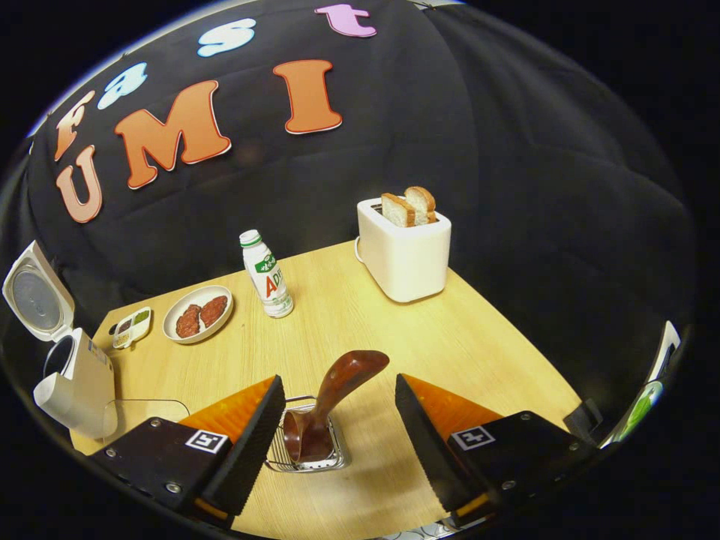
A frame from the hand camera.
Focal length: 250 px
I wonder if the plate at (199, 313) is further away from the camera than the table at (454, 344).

yep

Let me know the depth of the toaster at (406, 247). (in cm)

36 cm

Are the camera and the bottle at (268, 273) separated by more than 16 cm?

yep

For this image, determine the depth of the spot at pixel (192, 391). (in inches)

12 in

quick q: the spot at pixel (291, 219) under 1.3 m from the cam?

yep

